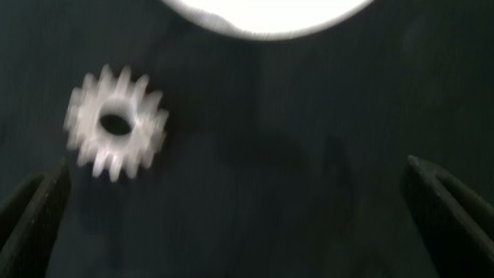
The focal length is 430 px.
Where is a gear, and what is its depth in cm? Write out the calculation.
Location: (110, 97)
Edges: (104, 169), (129, 69)
Apparent size = √((129 − 104)² + (169 − 69)²) = 103 px
Physical size ≈ 4.3 cm
Depth = focal length × physical size ÷ apparent size = 430 × 4.3 ÷ 103 = 18.0 cm
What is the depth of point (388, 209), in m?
0.20
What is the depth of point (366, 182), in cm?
20.1
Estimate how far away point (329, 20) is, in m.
0.17
